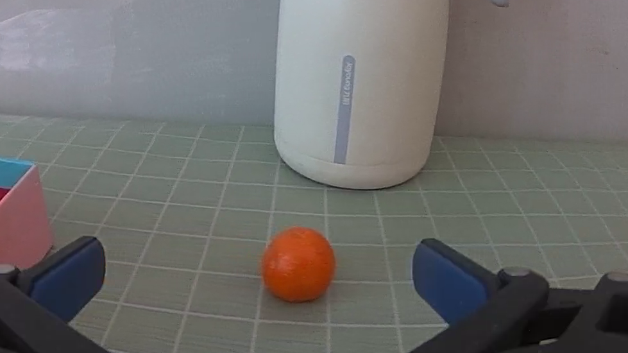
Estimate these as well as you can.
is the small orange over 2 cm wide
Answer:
yes
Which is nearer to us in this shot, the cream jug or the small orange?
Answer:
small orange
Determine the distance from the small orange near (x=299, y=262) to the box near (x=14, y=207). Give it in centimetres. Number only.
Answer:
15.0
